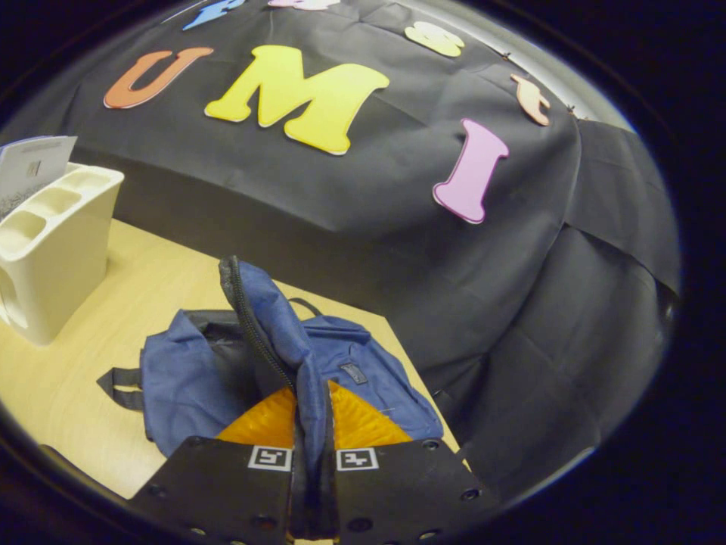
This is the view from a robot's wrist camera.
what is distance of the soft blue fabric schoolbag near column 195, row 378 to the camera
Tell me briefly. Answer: Approximately 19.3 centimetres.
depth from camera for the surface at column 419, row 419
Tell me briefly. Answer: 28.5 centimetres from the camera.
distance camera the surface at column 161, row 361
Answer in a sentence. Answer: I'd estimate 18.4 centimetres.
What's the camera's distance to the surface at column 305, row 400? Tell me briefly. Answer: 10.2 centimetres, roughly.
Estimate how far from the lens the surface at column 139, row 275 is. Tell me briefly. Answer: 30.8 centimetres from the camera.
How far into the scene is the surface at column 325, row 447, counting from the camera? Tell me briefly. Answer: Looks like 7.0 centimetres.
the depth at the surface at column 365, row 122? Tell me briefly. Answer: 47.6 centimetres, roughly.
